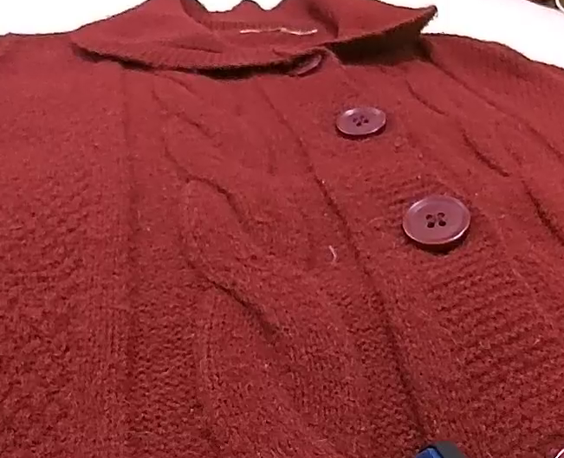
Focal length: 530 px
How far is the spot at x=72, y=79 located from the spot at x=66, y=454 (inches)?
8.5
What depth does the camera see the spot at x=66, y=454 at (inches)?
3.6
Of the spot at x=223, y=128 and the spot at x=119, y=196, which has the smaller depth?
spot at x=119, y=196
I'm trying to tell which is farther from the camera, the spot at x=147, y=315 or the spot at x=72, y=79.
spot at x=72, y=79
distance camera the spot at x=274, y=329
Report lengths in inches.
4.8
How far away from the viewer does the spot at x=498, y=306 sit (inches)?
5.0
